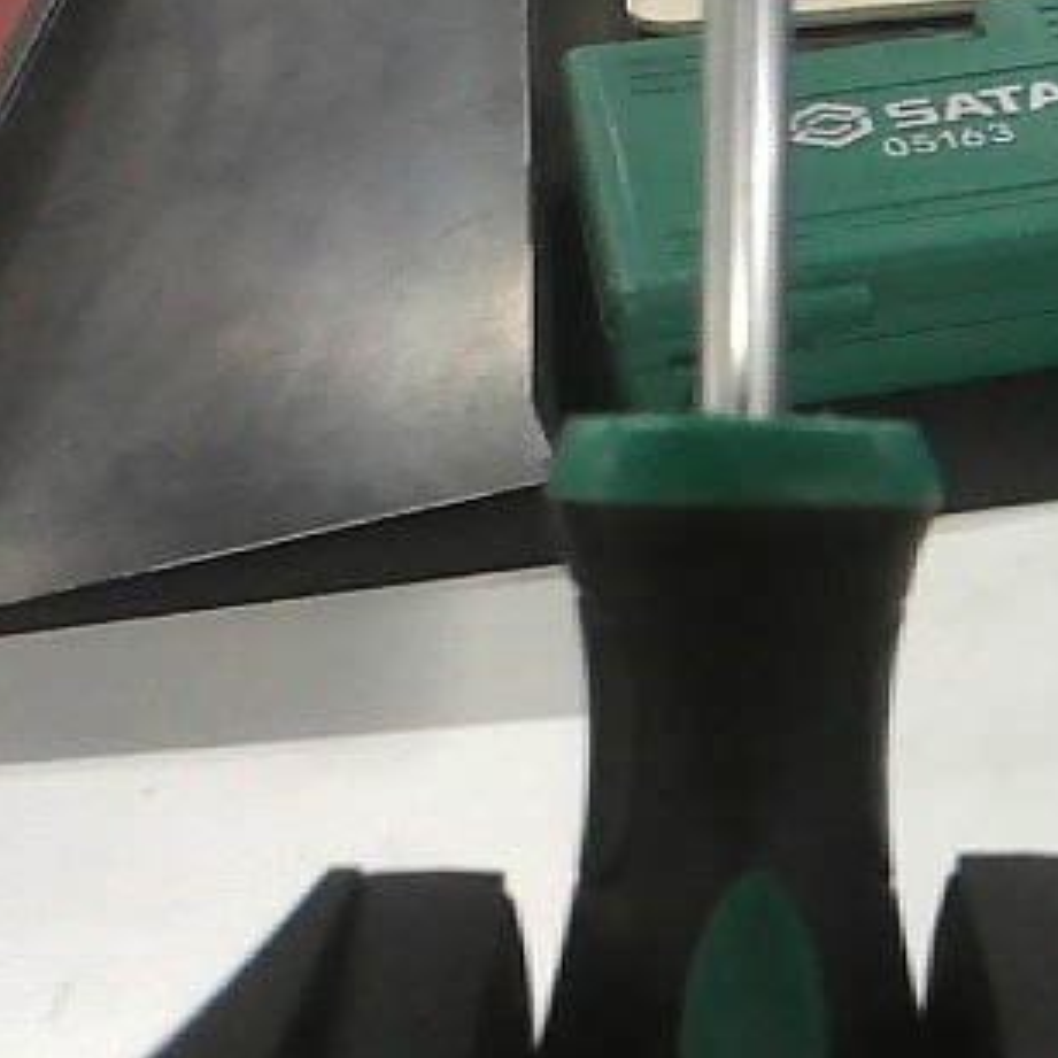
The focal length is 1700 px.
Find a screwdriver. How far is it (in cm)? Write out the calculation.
Position in the image: (735, 1035)
Edge pixels: (559, 514), (924, 520)
Size in the image = √((924 - 559)² + (520 - 514)²) = 365 px
Actual size ≈ 2.3 cm
Depth = focal length · actual size / size in the image = 1700 · 2.3 / 365 = 10.7 cm
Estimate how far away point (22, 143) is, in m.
0.970
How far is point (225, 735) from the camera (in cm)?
68.7
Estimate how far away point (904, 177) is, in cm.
76.9
